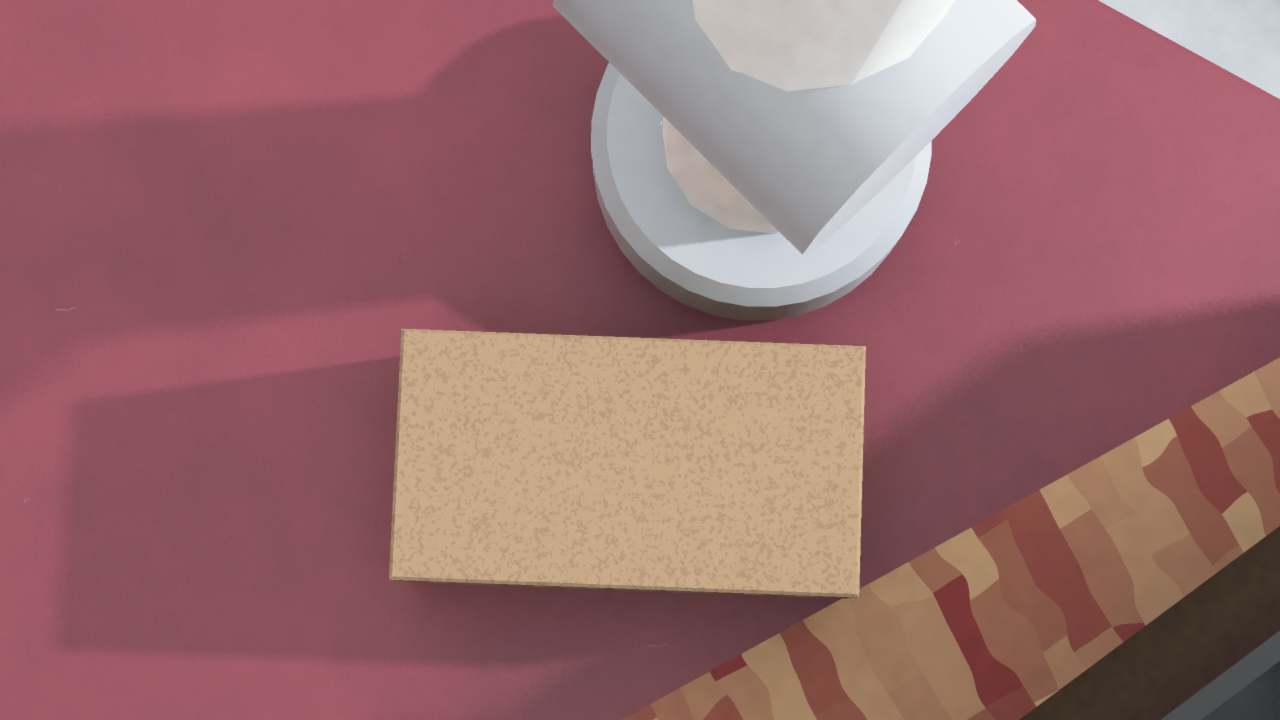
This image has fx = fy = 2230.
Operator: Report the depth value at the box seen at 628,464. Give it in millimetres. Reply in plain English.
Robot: From where the picture was taken, the box seen at 628,464 is about 522 mm away.
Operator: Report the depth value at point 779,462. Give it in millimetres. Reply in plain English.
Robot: From where the picture was taken, point 779,462 is about 522 mm away.
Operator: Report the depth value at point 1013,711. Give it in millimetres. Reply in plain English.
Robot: From where the picture was taken, point 1013,711 is about 566 mm away.
